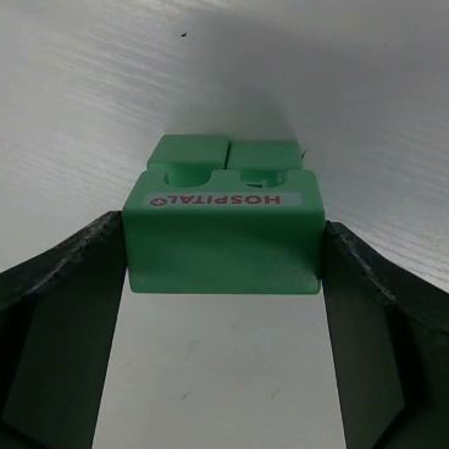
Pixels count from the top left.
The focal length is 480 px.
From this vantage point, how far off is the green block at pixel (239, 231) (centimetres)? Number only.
14.0

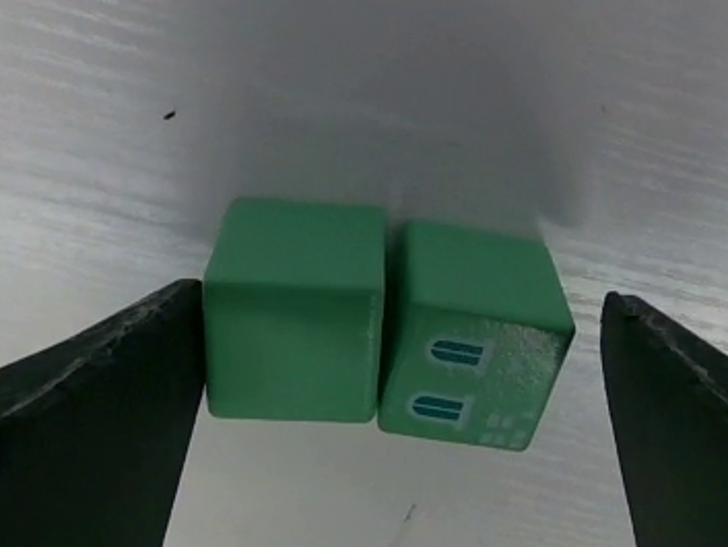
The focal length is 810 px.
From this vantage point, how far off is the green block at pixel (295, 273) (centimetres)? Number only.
13.2

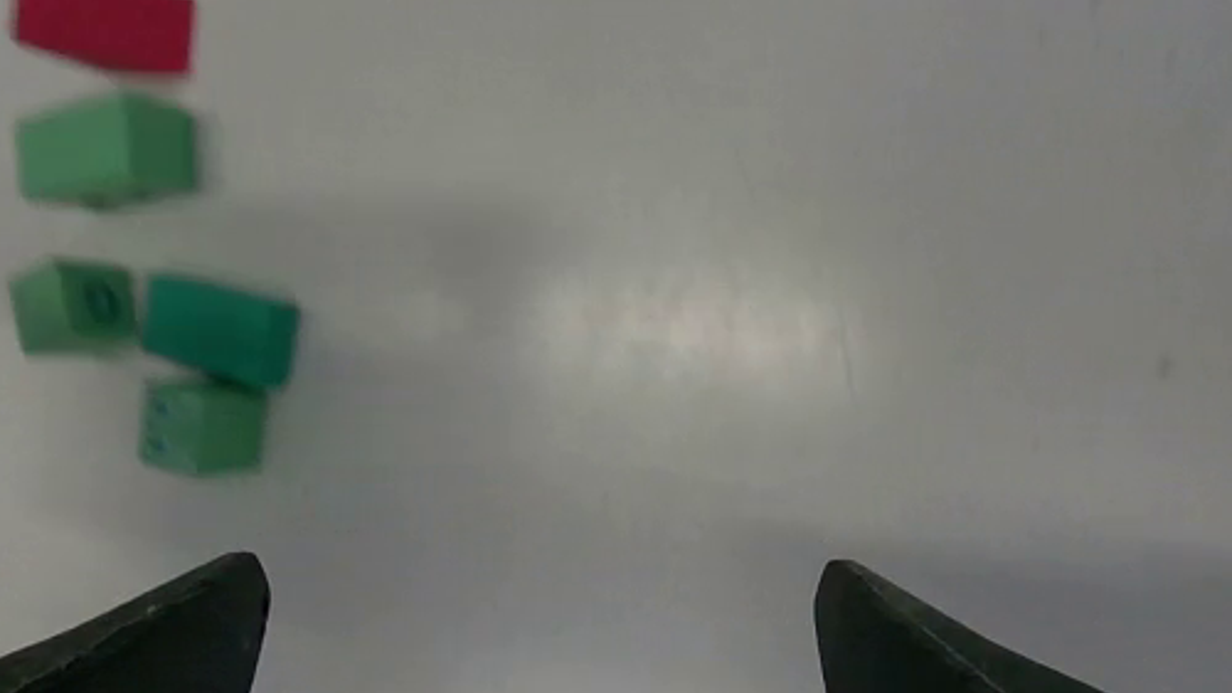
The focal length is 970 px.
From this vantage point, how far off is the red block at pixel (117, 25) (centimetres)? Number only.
33.9

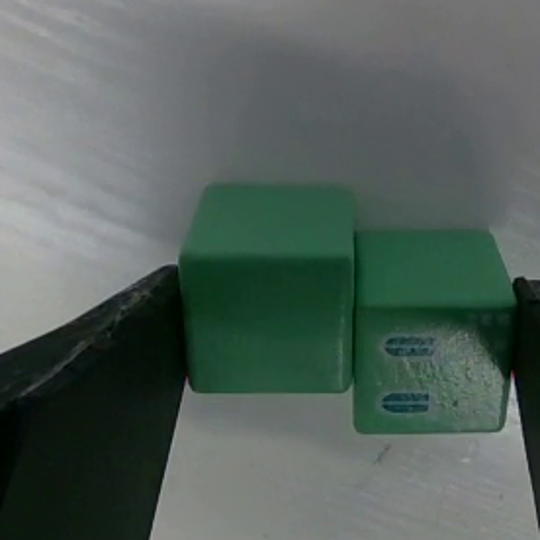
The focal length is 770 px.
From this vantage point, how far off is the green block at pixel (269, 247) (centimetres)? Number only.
13.2

